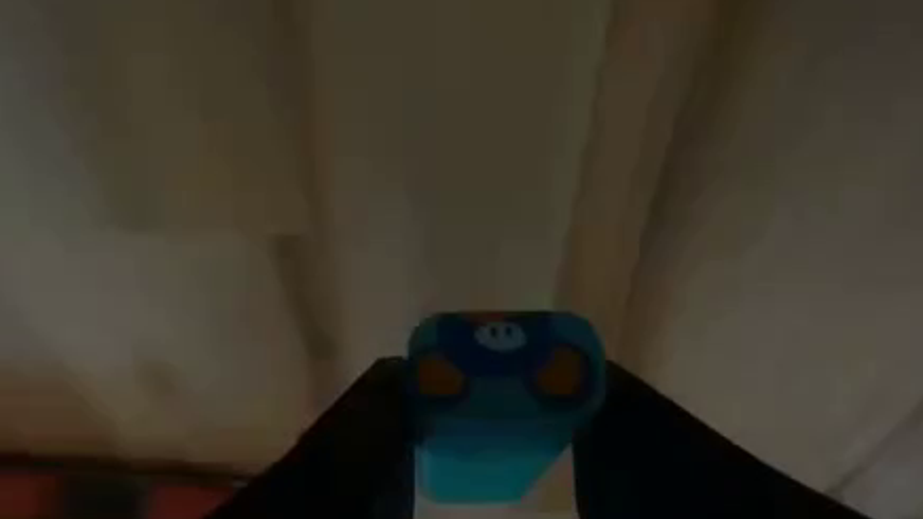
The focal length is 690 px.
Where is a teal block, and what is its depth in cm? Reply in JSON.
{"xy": [500, 405], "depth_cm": 8.2}
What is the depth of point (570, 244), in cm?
12.4
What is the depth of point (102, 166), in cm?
11.2
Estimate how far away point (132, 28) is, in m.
0.093
